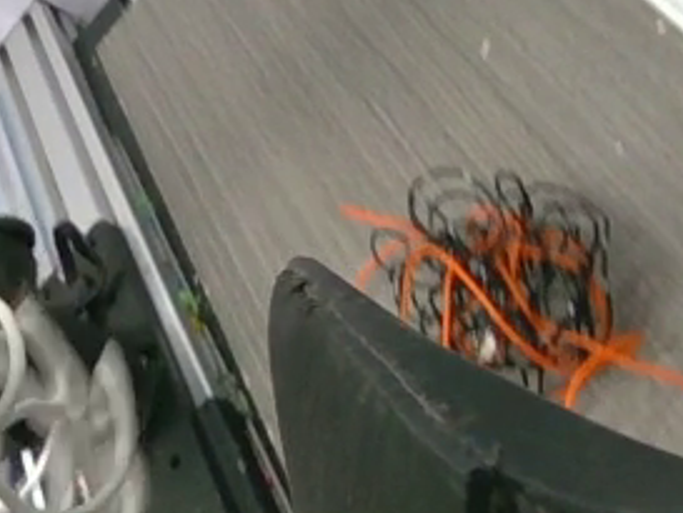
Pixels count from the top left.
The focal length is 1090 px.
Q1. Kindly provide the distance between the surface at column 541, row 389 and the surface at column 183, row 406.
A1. Roughly 16.9 cm.

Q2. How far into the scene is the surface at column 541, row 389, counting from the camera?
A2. It's about 38.8 cm away.

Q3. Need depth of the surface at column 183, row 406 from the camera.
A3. Maybe 49.0 cm.

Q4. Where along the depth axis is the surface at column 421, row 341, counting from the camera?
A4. It's roughly 11.3 cm from the lens.

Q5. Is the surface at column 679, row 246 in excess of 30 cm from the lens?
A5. yes

